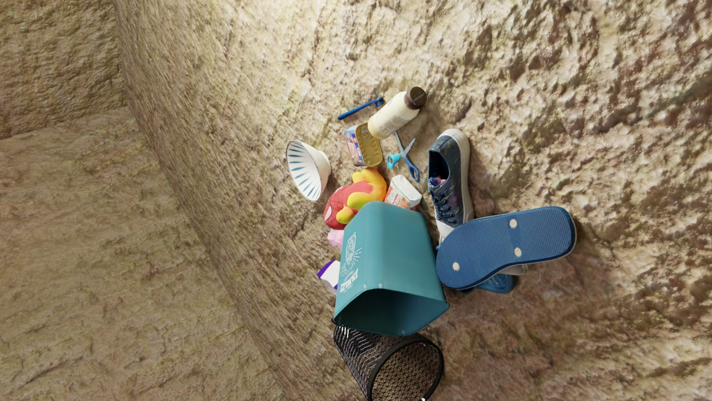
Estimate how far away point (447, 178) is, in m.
0.926
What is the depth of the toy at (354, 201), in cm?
124.1
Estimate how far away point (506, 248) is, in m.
0.874
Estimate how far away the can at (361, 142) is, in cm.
116.8
